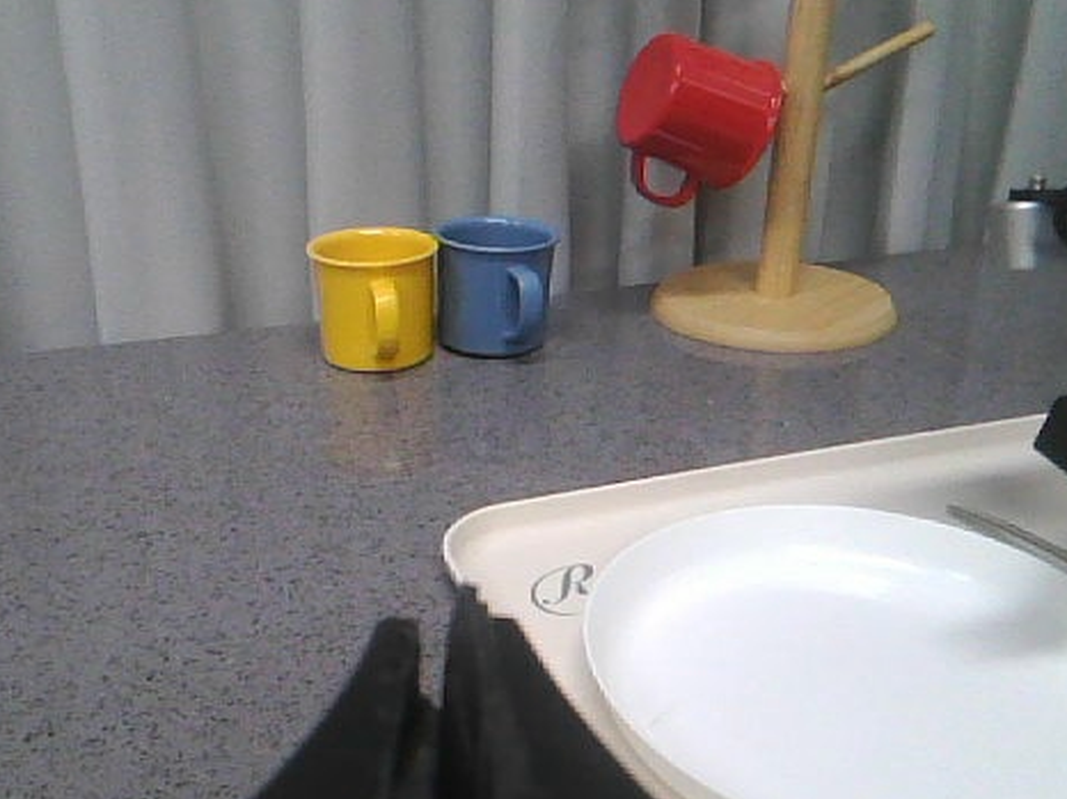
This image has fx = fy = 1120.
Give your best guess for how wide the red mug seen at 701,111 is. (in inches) 3.5 in
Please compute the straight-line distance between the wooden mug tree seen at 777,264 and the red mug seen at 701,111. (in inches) 5.2 in
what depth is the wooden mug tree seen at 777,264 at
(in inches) 27.9 in
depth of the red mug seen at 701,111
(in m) 0.621 m
